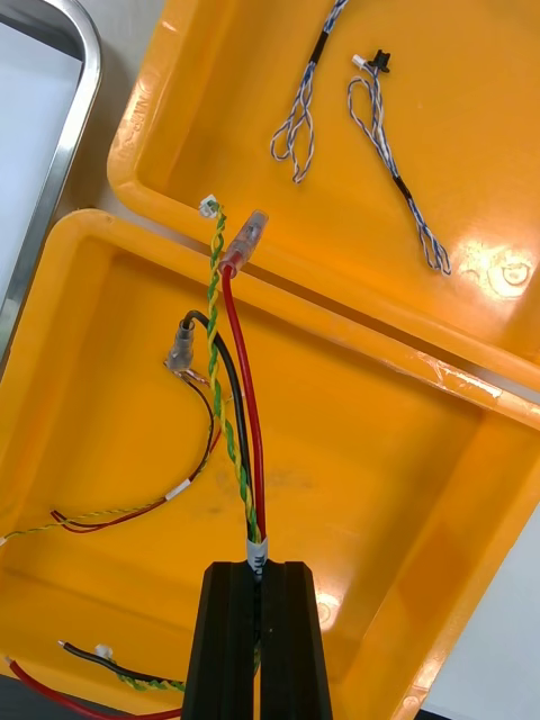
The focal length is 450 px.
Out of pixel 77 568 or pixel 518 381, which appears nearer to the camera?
pixel 518 381

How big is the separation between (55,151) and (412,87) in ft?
0.785

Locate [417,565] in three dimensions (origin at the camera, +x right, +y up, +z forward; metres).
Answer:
(0.127, -0.166, 0.355)

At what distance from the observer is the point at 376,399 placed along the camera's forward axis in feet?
1.113

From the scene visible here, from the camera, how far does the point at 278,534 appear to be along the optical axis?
14.03 inches

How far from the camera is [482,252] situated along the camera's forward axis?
1.053 ft

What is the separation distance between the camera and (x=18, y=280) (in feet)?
0.984

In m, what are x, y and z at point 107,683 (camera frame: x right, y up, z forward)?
(-0.107, -0.226, 0.306)

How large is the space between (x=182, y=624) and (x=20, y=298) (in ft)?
0.946

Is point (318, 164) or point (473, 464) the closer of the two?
point (318, 164)

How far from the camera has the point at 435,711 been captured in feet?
1.312

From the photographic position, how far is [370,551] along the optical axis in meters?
0.365

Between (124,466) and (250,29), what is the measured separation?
1.035 ft

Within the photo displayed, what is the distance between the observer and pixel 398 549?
0.365 m

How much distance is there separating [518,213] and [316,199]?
0.482 feet

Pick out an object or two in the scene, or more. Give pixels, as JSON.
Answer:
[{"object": "cable", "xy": [232, 384]}]

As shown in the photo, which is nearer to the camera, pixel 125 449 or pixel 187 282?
pixel 187 282

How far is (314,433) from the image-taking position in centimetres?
34.1
